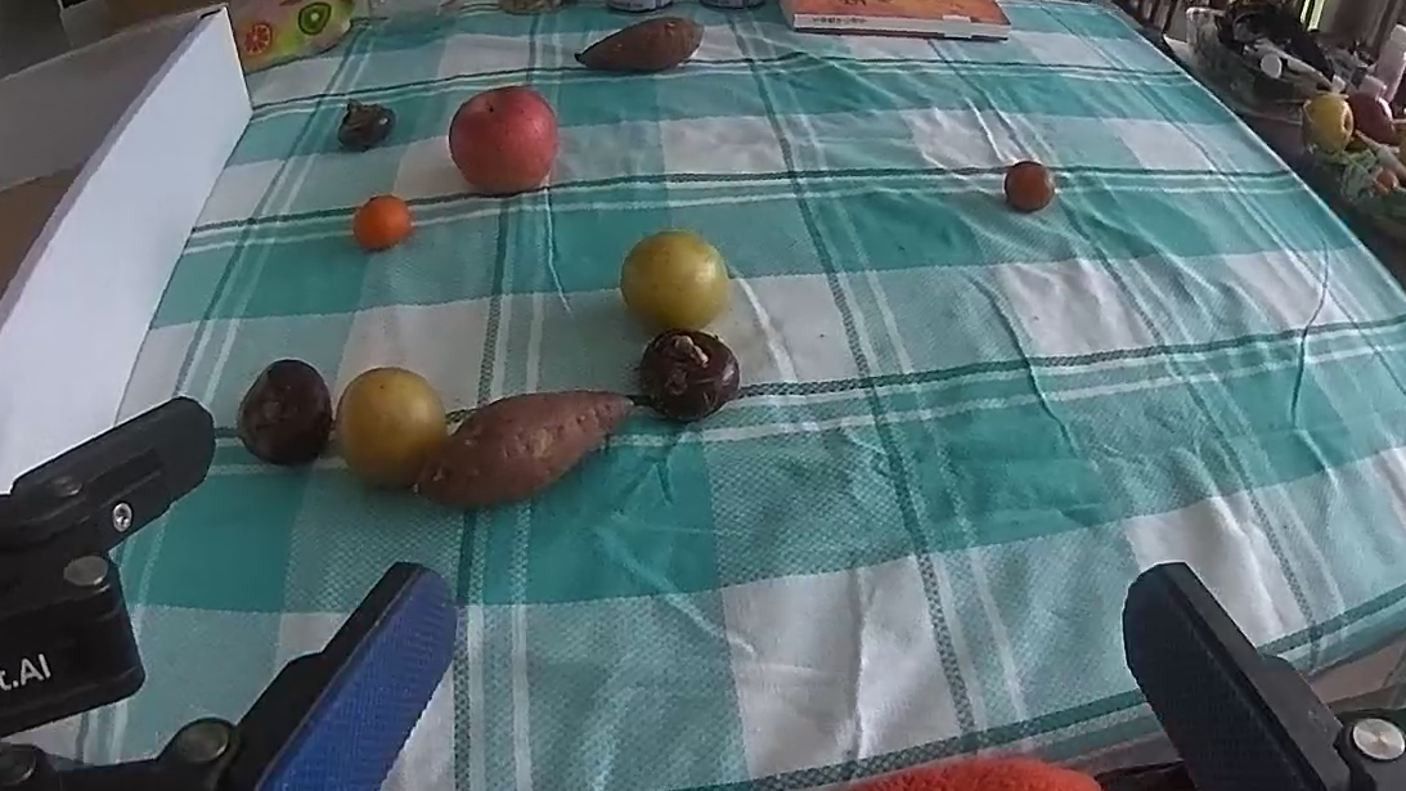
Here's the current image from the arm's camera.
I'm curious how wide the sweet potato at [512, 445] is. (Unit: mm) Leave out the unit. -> 39
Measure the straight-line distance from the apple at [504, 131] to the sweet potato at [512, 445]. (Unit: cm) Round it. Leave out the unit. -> 22
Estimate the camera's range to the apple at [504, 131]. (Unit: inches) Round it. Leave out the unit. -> 17
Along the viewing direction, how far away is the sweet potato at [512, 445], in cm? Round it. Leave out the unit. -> 29
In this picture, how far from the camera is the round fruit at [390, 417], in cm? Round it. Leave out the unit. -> 28
